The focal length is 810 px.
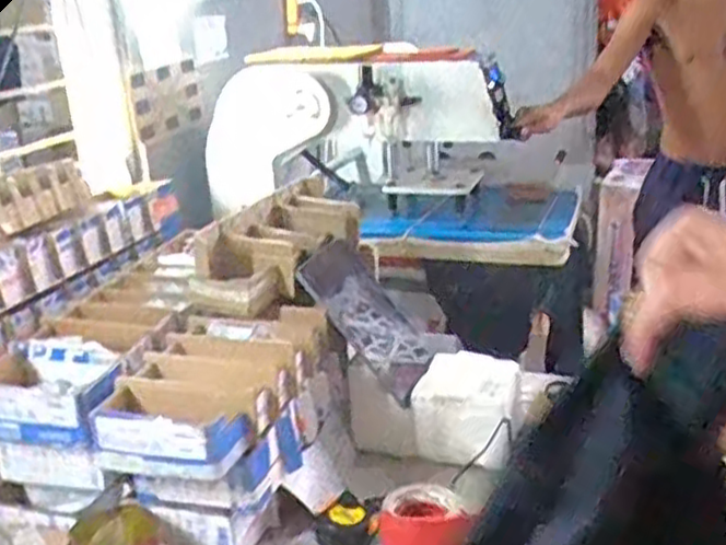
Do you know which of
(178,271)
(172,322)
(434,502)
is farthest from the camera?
(178,271)

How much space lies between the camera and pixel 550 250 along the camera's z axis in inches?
63.03

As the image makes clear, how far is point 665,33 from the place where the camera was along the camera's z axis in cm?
191.5

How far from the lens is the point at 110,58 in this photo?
5.621 feet

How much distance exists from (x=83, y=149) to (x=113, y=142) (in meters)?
0.092

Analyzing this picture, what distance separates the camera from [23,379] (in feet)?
3.558

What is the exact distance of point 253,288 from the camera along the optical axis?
116.1cm

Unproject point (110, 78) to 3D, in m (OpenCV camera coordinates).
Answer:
(-0.533, -0.410, 1.726)

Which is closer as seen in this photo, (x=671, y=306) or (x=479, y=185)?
(x=671, y=306)

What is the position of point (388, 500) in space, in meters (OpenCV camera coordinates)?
(0.034, 0.298, 1.063)

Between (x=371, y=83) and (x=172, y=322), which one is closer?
(x=172, y=322)

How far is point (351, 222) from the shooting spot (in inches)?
53.58

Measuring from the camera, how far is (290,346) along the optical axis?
1.080 metres

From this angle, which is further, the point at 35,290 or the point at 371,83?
the point at 371,83

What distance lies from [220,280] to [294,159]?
77.0 cm

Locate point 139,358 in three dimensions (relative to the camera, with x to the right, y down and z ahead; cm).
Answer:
(-29.3, 11.2, 107.0)

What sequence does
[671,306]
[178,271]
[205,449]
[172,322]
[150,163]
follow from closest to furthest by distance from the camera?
[671,306], [205,449], [172,322], [178,271], [150,163]

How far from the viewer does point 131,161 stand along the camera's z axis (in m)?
1.790

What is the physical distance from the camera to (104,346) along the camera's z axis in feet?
3.719

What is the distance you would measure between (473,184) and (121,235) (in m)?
0.836

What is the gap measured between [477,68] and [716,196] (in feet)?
2.998

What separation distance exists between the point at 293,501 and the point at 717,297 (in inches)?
32.48

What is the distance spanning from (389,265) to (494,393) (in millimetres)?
657
